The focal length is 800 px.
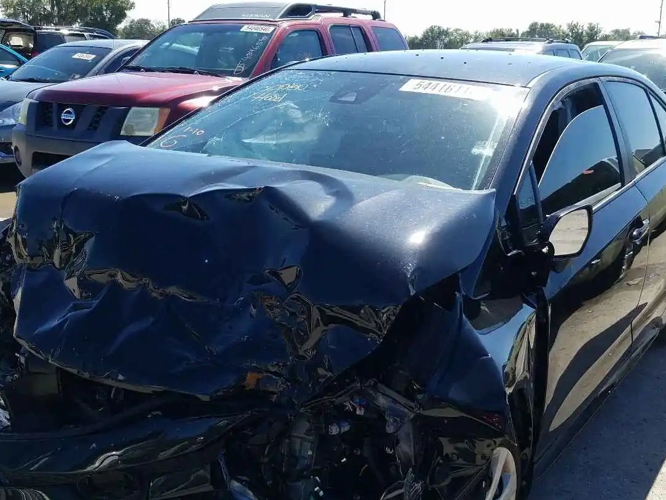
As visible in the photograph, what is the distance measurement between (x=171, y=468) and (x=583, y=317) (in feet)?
5.68

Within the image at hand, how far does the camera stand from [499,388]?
227 cm

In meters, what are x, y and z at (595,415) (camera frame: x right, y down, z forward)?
(1.37, 0.86, 4.19)

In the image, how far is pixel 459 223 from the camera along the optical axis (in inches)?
98.7

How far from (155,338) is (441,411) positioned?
0.85 metres

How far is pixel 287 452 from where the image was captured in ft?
7.52

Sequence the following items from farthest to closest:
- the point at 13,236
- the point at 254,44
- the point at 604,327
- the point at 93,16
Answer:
the point at 93,16 > the point at 254,44 > the point at 604,327 > the point at 13,236

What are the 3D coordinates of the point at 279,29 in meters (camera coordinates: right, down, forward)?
(-0.54, -2.21, 8.10)

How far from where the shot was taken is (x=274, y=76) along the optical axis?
4.09 meters

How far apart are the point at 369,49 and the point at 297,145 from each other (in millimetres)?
6049

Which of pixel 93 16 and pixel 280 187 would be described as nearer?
pixel 280 187

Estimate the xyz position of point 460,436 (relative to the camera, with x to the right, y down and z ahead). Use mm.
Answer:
(361, 526, 2261)

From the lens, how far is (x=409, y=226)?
2.44 m

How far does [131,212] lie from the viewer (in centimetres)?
254

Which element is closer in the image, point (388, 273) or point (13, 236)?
point (388, 273)

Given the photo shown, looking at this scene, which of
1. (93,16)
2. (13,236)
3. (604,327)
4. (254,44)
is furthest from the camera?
(93,16)

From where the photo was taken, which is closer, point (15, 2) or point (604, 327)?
point (604, 327)

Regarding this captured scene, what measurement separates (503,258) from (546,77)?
3.62 feet

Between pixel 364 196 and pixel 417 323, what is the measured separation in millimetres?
505

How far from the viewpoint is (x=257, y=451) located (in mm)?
2303

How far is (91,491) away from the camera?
2.30 metres

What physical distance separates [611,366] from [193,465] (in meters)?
2.24

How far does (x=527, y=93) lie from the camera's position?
326 centimetres
